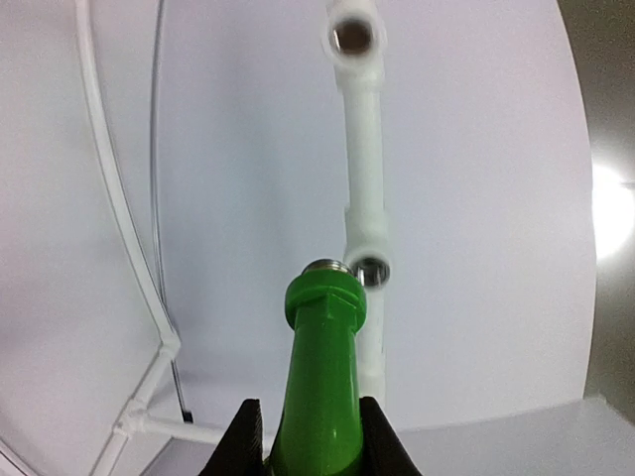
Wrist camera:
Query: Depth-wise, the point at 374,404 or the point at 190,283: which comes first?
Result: The point at 374,404.
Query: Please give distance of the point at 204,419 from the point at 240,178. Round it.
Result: Roughly 54 cm.
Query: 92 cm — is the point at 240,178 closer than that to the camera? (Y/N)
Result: Y.
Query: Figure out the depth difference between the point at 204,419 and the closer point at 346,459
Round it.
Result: Roughly 62 cm.
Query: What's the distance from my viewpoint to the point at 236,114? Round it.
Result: Roughly 63 cm.
